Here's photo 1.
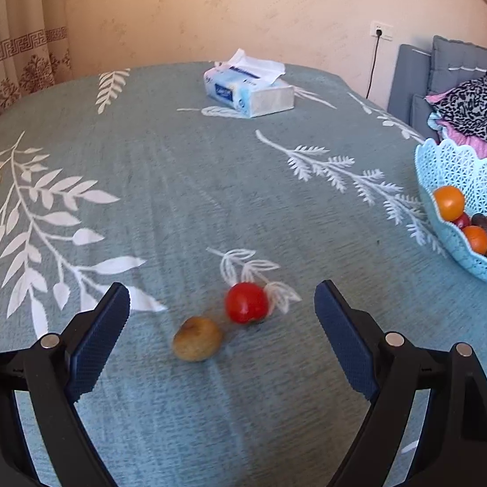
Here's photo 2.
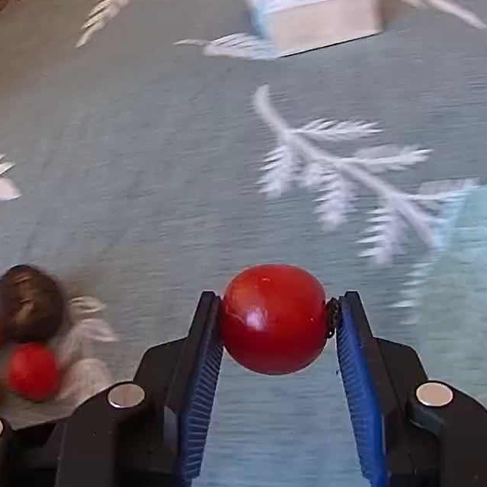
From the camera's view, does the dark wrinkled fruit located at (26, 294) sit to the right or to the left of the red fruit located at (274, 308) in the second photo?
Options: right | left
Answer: left
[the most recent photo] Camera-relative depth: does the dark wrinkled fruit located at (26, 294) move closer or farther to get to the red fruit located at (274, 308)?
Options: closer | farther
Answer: closer
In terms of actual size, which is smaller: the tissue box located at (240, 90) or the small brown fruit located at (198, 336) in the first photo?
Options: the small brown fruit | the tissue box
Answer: the small brown fruit
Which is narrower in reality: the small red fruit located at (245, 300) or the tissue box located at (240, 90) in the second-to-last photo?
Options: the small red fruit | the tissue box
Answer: the small red fruit
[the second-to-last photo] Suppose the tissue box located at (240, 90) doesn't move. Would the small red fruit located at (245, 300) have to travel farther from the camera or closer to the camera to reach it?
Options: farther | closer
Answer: farther
